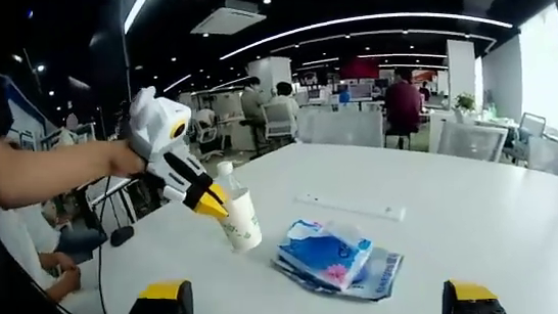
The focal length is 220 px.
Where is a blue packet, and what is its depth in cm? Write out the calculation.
Position in the image: (329, 253)
Opposite edges: (290, 227), (360, 270)
Apparent span = sqrt((360 - 290)**2 + (270 - 227)**2) = 82 px
Actual span ~ 13.6 cm
Distance from the camera = focal length * actual span / apparent span = 220 * 13.6 / 82 = 36.5 cm
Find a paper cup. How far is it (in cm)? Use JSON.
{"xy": [240, 225], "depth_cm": 30.5}
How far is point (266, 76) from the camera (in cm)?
495.3
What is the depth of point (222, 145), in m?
4.393
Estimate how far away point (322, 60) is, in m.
5.209
